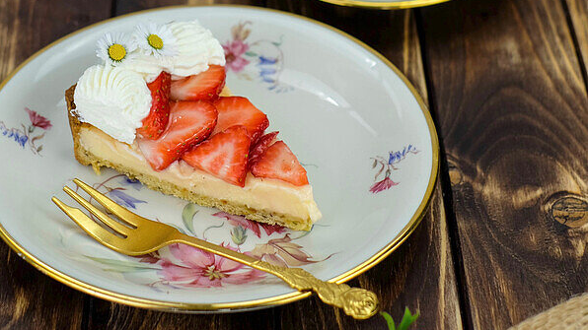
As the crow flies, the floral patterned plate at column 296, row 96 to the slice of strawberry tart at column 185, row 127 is 2.4 inches.
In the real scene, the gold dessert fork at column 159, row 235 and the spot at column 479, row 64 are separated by 7.5 inches, point to point.
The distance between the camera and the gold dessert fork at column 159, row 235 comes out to 24.2 inches.
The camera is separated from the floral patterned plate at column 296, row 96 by 26.7 inches.
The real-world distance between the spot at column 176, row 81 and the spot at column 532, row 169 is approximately 6.2 inches.
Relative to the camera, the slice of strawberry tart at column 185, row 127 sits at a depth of 25.2 inches.
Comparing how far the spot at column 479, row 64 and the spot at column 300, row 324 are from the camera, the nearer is the spot at column 300, row 324.
